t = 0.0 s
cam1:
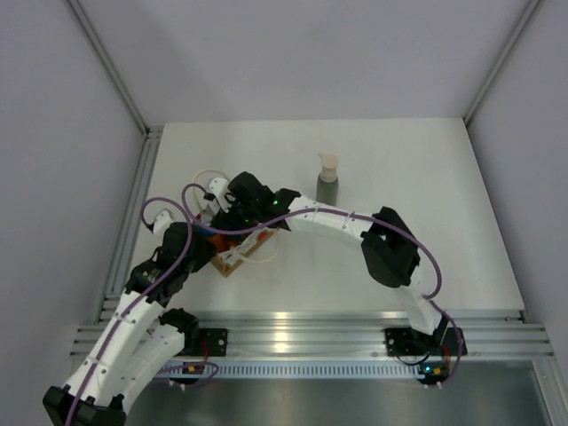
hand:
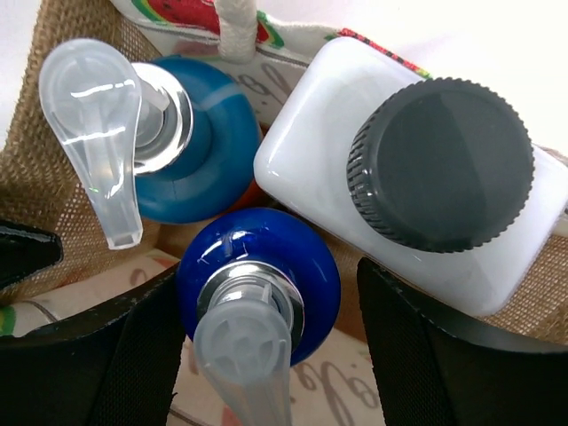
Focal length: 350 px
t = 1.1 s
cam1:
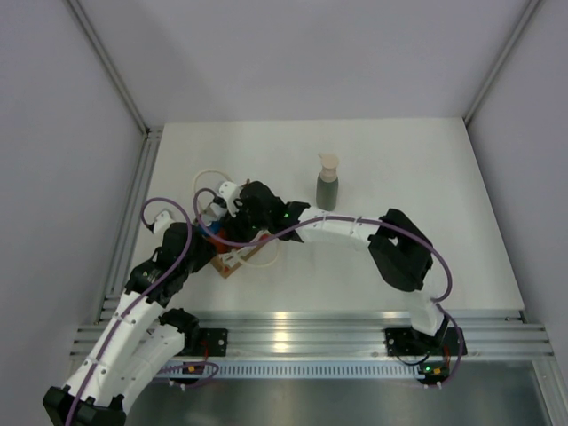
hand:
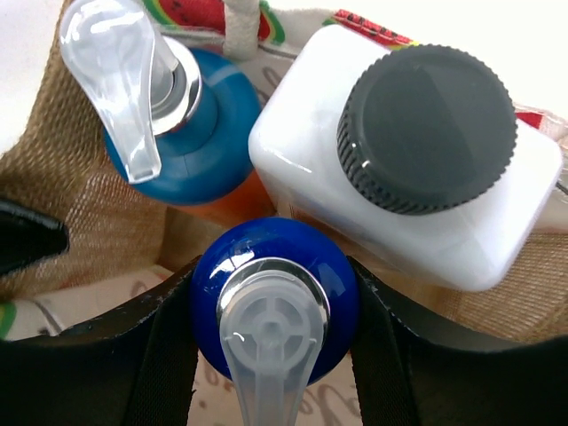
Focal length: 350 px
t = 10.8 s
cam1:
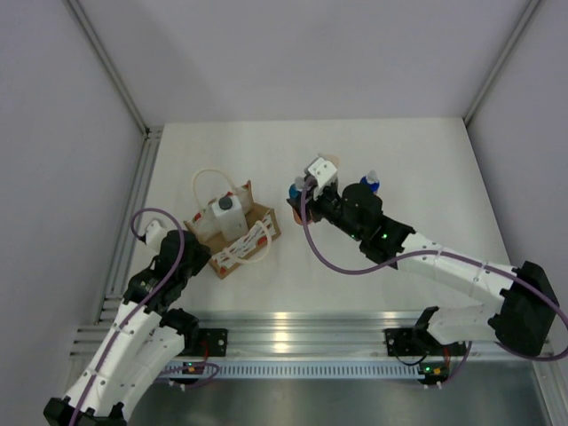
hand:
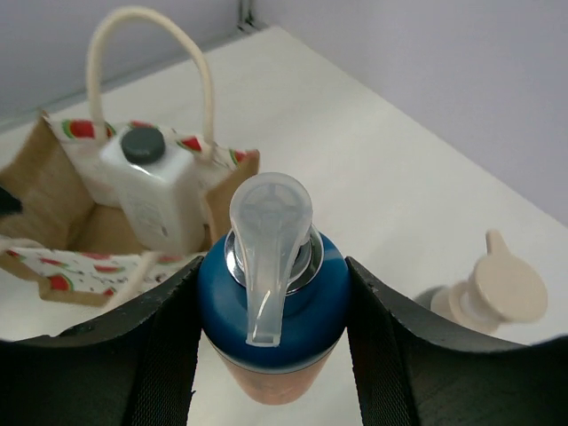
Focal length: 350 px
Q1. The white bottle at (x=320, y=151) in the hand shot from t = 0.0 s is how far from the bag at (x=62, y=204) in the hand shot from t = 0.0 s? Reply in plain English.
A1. It's about 97 mm.

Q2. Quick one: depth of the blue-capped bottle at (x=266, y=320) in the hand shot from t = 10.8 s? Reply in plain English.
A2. Estimated at 92 mm.

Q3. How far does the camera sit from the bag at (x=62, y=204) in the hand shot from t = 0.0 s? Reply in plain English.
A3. Roughly 124 mm.

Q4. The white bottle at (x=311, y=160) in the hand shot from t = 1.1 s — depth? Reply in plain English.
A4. Close to 88 mm.

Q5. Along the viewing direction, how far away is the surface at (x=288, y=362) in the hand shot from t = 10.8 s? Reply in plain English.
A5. 106 mm or so.

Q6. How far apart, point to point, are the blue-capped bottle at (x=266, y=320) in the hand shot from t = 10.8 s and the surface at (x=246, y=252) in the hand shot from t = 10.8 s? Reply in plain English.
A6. Best guess: 19 mm.

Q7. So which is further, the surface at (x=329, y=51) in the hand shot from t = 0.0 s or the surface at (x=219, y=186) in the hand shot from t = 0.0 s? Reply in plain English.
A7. Looks like the surface at (x=219, y=186) in the hand shot from t = 0.0 s.

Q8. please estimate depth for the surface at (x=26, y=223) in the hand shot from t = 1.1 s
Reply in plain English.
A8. Approximately 110 mm.

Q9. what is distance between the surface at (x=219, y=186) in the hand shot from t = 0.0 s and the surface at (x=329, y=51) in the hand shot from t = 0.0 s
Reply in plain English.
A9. Around 51 mm.

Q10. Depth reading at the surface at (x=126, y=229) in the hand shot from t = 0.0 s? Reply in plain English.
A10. 70 mm from the camera.

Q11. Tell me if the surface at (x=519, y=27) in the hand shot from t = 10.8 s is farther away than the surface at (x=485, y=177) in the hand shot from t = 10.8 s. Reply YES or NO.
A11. NO

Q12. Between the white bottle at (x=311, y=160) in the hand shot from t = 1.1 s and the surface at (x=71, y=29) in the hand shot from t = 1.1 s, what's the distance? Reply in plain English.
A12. My estimate is 60 mm.

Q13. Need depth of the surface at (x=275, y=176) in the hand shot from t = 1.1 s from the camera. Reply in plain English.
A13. It's about 93 mm away.

